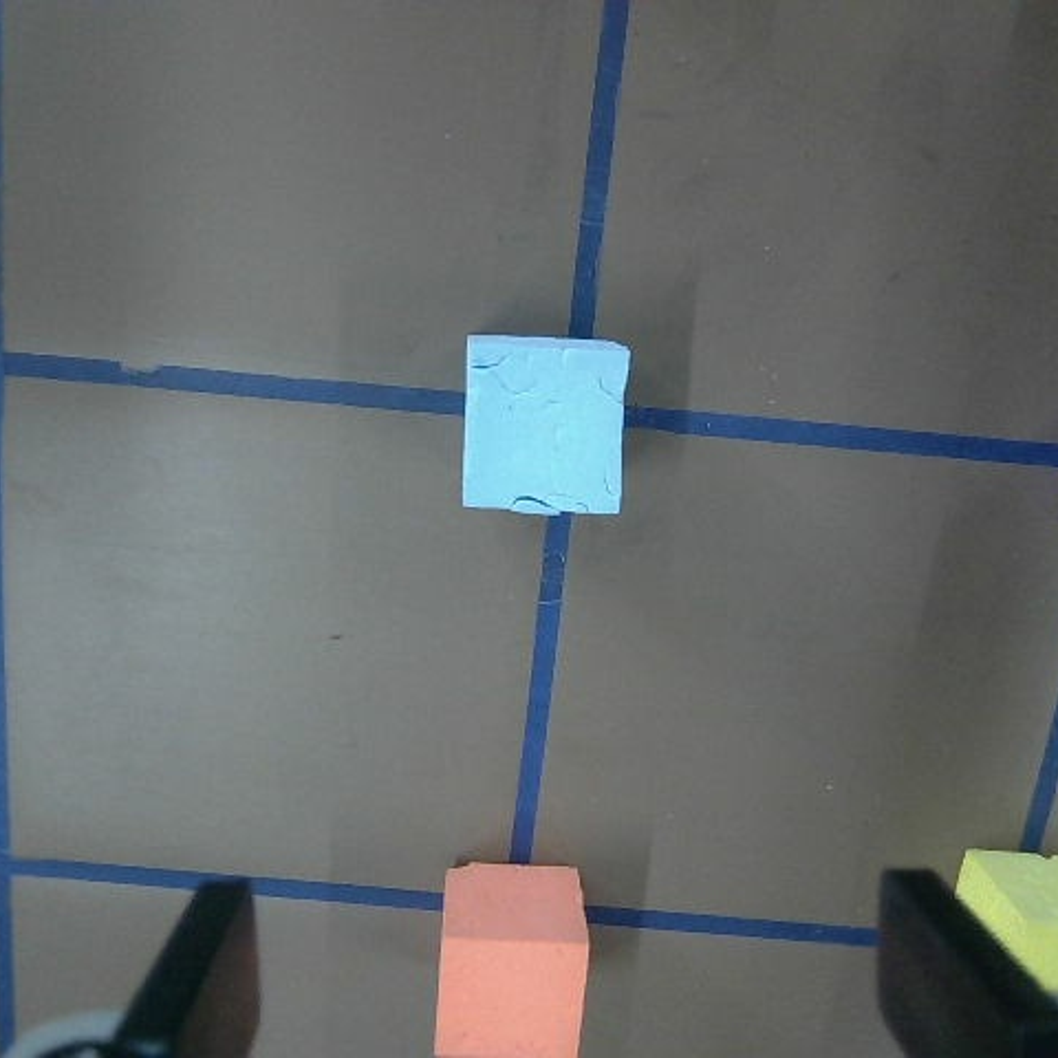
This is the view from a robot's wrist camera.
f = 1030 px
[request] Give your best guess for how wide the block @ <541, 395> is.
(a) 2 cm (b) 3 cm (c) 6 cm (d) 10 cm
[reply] (c)
